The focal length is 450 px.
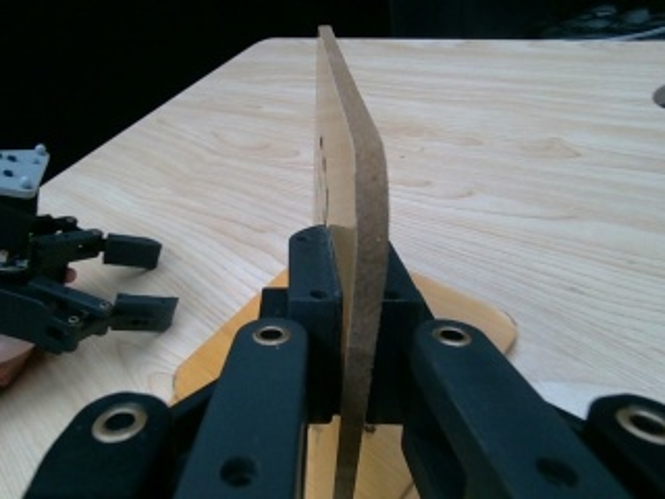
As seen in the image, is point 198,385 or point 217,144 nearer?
point 198,385

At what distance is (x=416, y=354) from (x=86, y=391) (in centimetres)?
26.8

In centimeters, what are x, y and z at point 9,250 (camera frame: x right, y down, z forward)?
(-18.5, 0.1, 24.3)

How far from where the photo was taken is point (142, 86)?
0.985 meters

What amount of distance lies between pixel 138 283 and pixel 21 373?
3.83 inches

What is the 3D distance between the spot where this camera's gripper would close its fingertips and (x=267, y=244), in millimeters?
224

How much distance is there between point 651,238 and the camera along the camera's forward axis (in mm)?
256

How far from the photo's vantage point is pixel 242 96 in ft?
1.791

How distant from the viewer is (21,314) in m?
0.235

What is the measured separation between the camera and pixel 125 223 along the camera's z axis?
0.406 m

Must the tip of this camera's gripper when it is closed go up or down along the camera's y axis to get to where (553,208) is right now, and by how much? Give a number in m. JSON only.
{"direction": "up", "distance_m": 0.031}

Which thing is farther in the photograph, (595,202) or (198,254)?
(198,254)

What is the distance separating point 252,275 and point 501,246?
161 millimetres

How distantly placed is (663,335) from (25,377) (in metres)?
0.370

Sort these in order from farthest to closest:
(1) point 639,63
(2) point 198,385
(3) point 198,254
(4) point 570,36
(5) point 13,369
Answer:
(4) point 570,36 > (1) point 639,63 > (3) point 198,254 > (5) point 13,369 > (2) point 198,385

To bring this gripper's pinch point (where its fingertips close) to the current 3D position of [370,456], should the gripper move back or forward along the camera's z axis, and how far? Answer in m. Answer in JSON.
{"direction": "forward", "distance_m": 0.087}

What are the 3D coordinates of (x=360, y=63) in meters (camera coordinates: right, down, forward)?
(0.031, -0.215, 0.524)

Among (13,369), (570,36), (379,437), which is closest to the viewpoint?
(379,437)

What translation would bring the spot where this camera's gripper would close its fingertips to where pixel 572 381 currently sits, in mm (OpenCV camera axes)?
(107, 53, 97)

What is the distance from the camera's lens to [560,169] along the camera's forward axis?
0.313 meters

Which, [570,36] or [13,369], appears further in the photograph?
[570,36]

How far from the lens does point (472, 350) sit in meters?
0.072

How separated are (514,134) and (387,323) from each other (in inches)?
12.52

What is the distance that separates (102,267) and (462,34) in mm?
1488

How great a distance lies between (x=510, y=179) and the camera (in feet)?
1.041

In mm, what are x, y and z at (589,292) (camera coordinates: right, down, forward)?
(131, 22, 240)

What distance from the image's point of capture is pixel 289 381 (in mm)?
63
